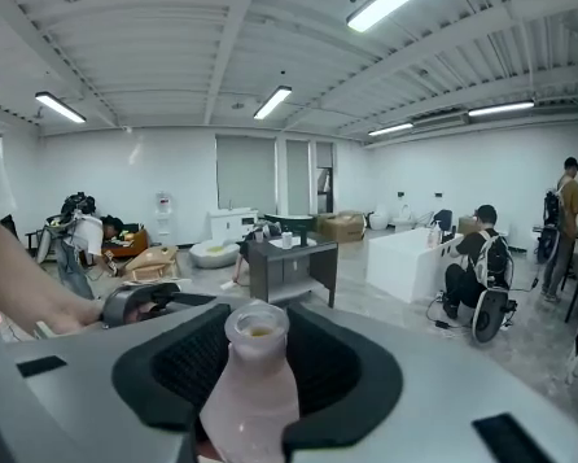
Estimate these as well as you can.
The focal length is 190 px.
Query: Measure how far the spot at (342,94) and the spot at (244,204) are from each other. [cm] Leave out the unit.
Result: 313.4
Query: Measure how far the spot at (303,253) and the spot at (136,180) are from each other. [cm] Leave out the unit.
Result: 383.2
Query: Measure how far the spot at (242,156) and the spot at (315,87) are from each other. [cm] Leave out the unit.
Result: 233.5
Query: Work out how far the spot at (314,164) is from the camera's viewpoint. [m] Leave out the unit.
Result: 5.368
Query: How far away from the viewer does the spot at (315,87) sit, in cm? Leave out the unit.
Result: 273.5
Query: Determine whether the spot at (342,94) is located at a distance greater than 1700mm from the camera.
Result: Yes
